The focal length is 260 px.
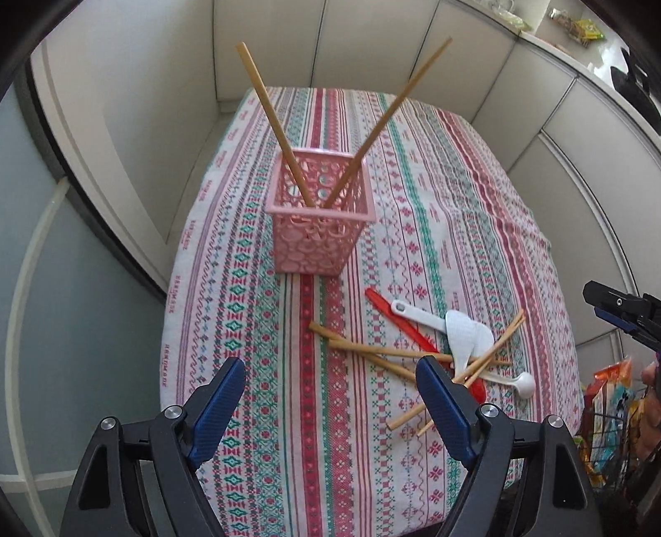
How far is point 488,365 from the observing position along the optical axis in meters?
0.249

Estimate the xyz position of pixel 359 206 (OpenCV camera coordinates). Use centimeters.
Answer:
(2.4, -5.1, 20.3)

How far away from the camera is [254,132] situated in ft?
1.246

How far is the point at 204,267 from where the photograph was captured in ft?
0.810

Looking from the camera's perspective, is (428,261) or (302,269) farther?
(428,261)

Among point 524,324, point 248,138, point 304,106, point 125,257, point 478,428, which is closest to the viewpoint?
point 478,428

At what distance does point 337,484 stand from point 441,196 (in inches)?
16.16

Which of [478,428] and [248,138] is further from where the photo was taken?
[248,138]

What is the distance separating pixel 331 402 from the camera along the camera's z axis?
0.681 ft

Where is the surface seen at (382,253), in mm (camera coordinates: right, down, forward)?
(61, -18, 294)

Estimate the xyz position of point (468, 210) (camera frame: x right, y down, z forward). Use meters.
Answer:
(0.218, -0.096, 0.360)

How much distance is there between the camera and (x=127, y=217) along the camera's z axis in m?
0.251

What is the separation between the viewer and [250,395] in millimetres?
199

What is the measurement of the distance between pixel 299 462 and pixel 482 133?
140.1 cm

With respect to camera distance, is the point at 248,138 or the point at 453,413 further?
the point at 248,138

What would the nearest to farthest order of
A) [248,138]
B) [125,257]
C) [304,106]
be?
[125,257] < [248,138] < [304,106]

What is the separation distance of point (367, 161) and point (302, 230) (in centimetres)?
24.9

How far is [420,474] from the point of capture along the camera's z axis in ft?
0.593

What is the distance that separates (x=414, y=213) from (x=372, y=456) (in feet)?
0.981

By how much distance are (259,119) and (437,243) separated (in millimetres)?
372

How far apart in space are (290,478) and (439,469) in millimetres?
152

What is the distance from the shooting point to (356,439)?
0.636 ft

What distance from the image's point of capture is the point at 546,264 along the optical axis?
1.165 feet
